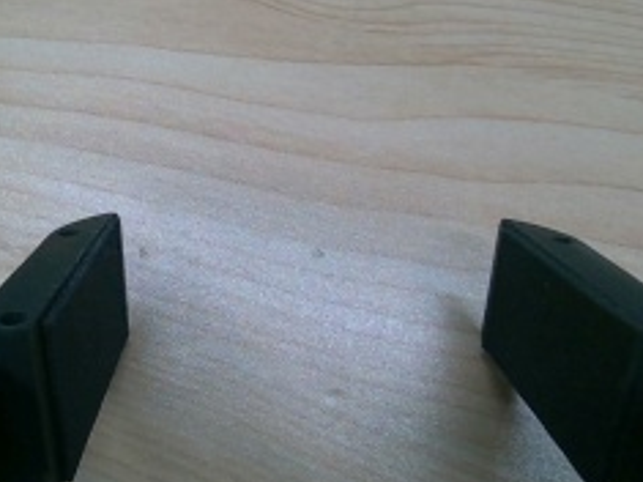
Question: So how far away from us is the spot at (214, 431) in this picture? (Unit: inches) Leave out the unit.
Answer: 3.8

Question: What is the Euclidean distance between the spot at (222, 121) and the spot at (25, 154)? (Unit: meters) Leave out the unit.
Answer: 0.041

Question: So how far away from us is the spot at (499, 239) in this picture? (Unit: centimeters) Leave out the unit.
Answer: 9.4

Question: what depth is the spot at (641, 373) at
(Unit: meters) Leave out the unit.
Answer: 0.069

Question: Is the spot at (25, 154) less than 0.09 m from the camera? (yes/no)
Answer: No.

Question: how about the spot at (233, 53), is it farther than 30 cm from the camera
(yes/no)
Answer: No.

